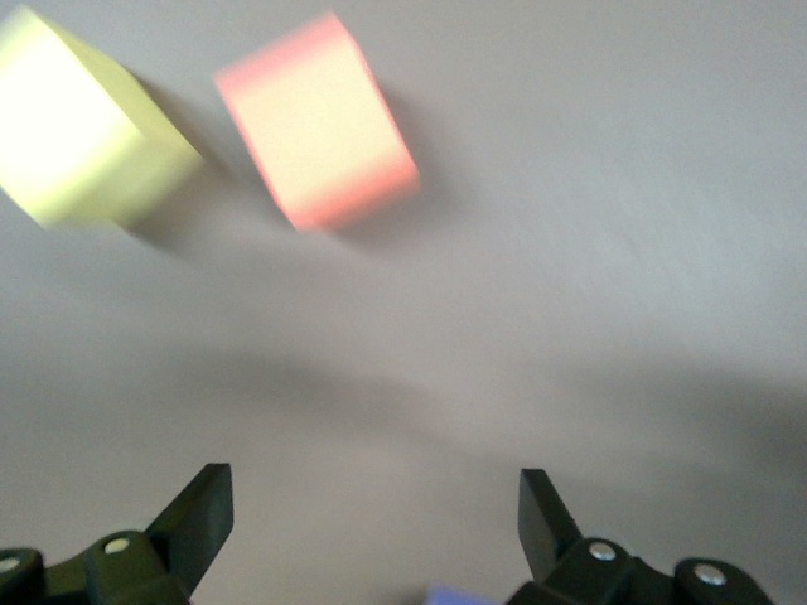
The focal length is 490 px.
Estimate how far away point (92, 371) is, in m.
0.28
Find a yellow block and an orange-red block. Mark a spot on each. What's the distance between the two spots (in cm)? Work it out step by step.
Yellow block: at (91, 151), depth ≈ 20.9 cm
Orange-red block: at (304, 100), depth ≈ 19.9 cm
Difference in the image plane ≈ 9.6 cm
Depth difference = 20.9 − 19.9 = 1.0 cm
Straight-line distance = √(difference in the image plane² + depth difference²) = √(9.6² + 1.0²) = 9.7 cm
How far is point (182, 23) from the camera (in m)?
0.25
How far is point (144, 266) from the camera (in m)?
0.27
